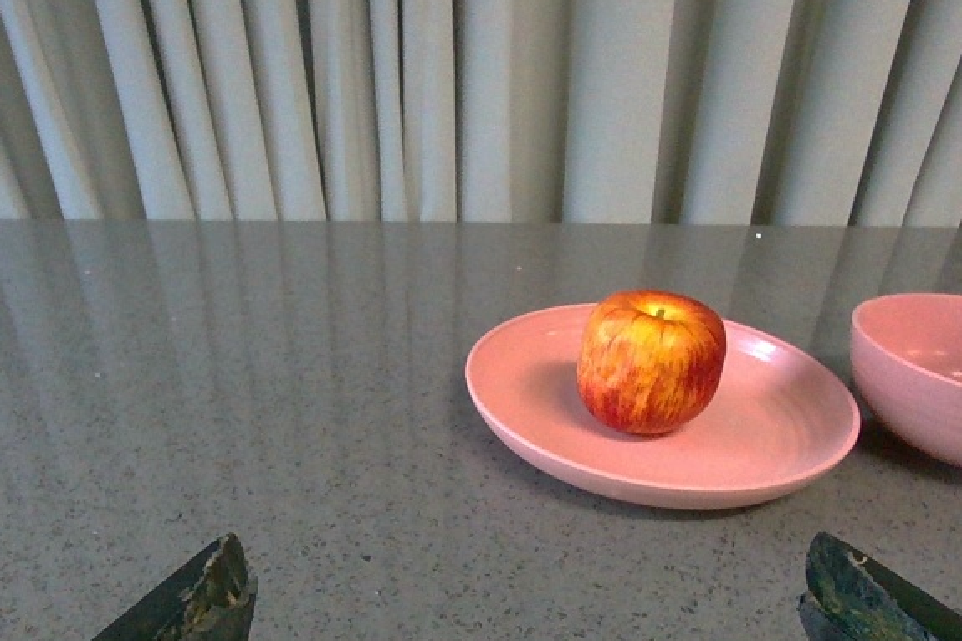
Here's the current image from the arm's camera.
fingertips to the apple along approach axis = 20 centimetres
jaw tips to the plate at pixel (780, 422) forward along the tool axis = 22 centimetres
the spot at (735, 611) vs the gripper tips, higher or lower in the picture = lower
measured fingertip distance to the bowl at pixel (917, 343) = 38 centimetres
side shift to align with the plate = 16 centimetres to the right
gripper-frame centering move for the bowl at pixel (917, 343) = 26 centimetres to the right / 9 centimetres down
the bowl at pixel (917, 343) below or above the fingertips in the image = above
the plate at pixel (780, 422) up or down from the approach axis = down
